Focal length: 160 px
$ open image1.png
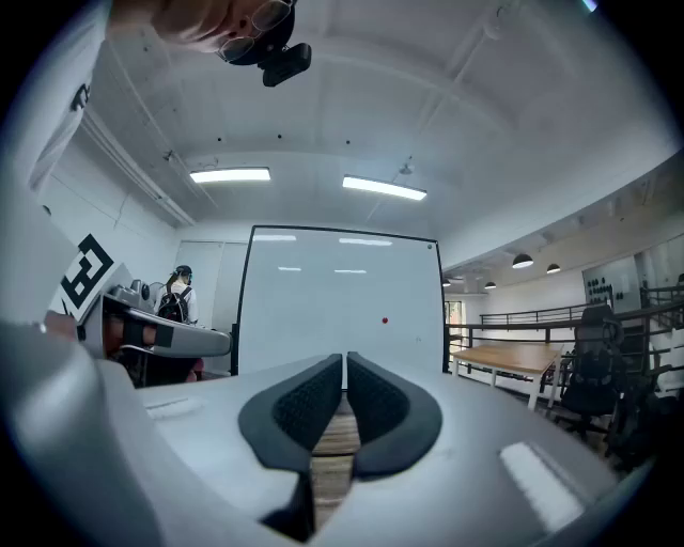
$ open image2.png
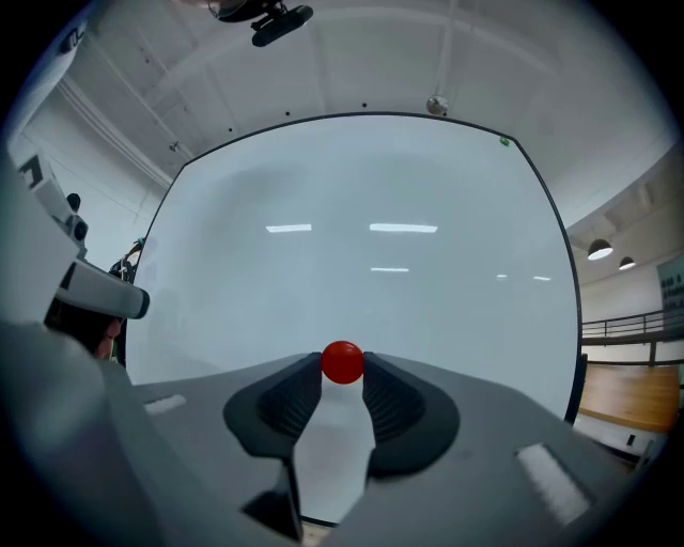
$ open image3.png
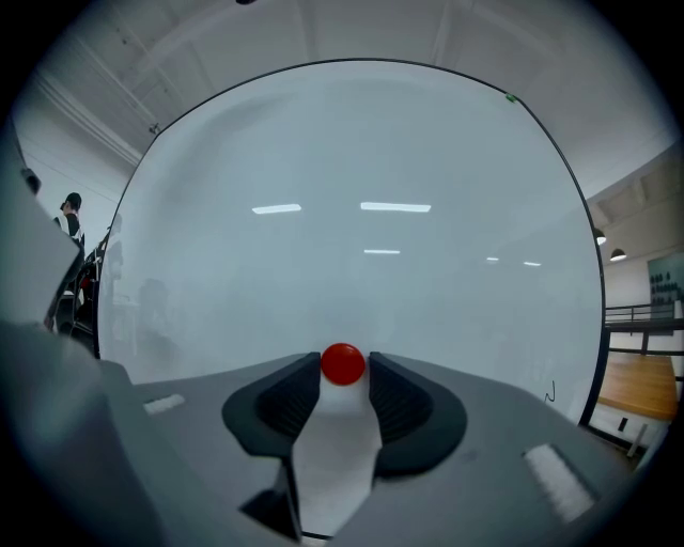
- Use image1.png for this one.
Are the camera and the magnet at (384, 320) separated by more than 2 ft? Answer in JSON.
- {"result": true}
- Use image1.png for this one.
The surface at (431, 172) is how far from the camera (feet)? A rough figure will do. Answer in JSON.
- {"result_ft": 8}
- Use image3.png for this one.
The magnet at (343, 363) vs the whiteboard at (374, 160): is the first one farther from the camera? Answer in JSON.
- {"result": false}
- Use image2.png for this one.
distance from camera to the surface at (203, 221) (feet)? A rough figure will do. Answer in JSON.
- {"result_ft": 1}
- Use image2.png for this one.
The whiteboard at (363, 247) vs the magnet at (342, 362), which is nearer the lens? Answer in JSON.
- {"result": "magnet"}
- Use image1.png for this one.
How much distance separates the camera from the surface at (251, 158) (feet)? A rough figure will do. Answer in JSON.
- {"result_ft": 7}
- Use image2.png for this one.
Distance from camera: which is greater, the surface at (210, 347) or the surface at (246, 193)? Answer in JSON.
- {"result": "surface at (246, 193)"}
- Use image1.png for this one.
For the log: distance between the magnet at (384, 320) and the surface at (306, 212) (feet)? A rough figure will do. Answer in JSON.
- {"result_ft": 10}
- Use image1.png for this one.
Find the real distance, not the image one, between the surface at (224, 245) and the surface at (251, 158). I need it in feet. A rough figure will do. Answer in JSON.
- {"result_ft": 5}
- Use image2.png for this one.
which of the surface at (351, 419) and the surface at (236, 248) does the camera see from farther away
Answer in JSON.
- {"result": "surface at (236, 248)"}
